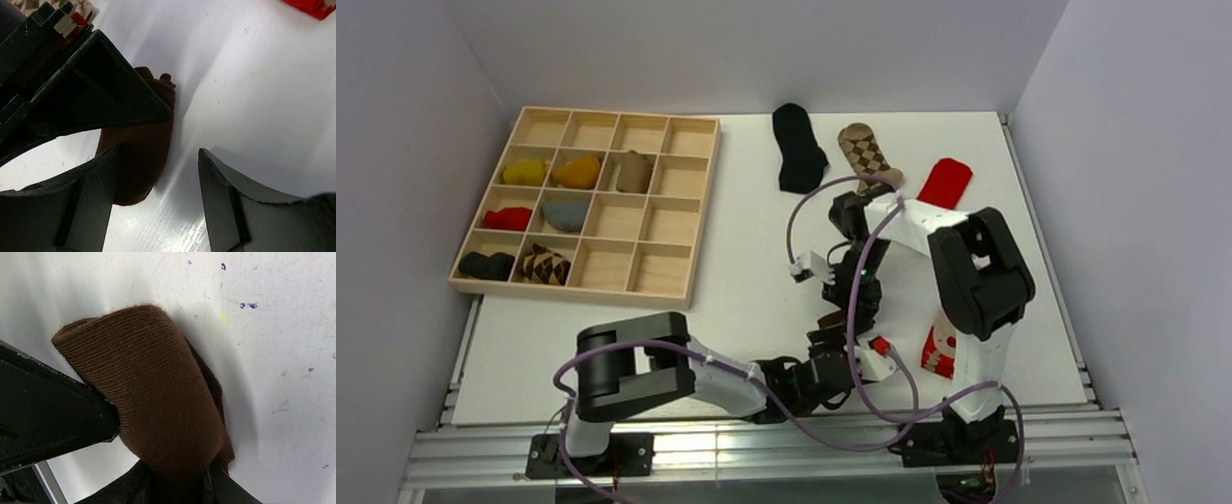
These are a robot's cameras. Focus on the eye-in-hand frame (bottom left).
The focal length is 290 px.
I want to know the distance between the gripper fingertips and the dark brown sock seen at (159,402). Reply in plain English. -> 2.3 inches, roughly.
